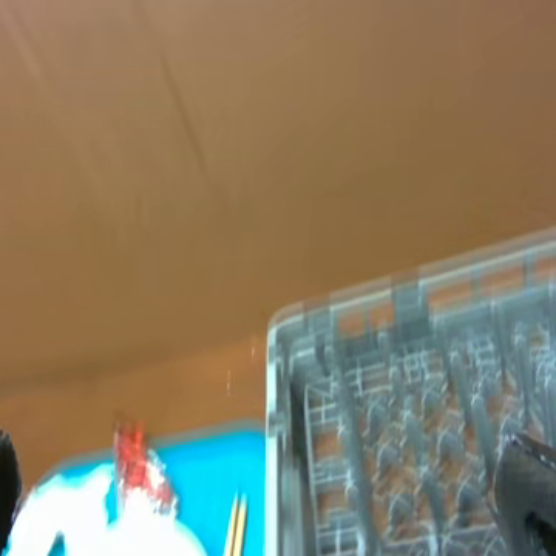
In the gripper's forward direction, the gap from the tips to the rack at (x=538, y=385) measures 29.8 cm.
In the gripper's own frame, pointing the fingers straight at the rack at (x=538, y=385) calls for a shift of 25.3 cm right and 20.5 cm down.
